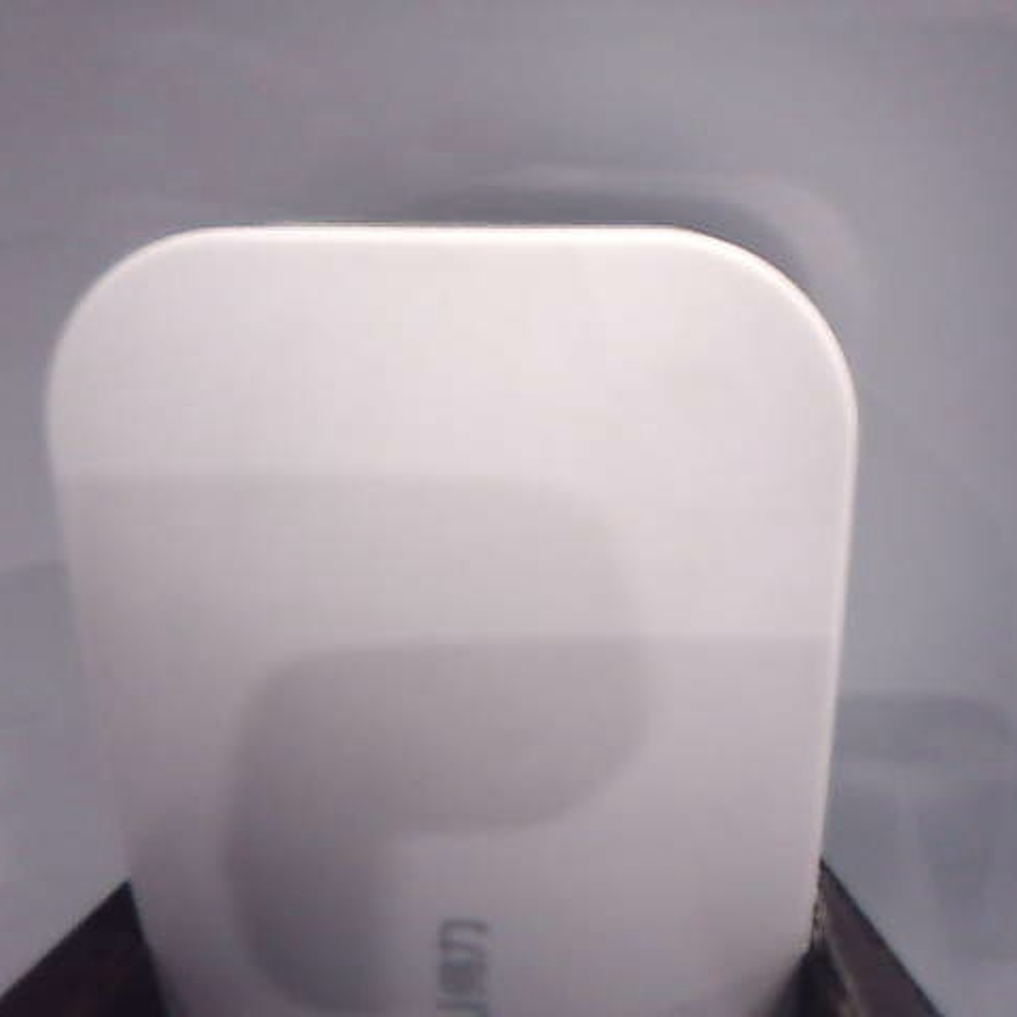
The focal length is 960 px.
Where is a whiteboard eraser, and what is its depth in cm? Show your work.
Location: (456, 638)
Edge pixels: (75, 621), (842, 621)
Span in the image = 842 − 75 = 767 px
Real span ≈ 6.1 cm
Distance = focal length × real span / span in the image = 960 × 6.1 / 767 = 7.6 cm
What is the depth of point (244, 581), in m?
0.076
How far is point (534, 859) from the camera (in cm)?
8.3
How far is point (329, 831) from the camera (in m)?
0.082
